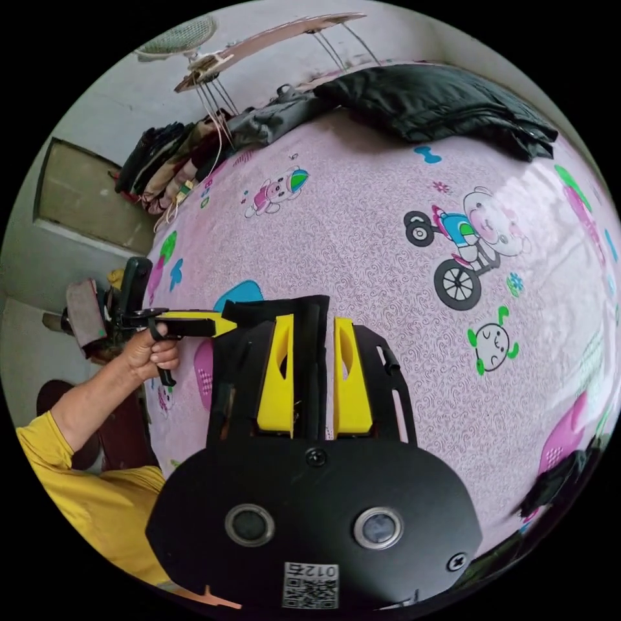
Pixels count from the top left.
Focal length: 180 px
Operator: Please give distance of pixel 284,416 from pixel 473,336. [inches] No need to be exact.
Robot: It's about 6 in.
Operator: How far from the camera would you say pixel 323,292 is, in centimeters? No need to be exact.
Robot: That's 17 cm.
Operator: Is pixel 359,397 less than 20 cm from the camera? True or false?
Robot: True.
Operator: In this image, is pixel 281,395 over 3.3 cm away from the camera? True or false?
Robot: True.
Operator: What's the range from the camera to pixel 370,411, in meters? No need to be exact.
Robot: The camera is 0.06 m from pixel 370,411.
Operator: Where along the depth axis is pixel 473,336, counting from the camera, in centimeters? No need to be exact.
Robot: The depth is 11 cm.
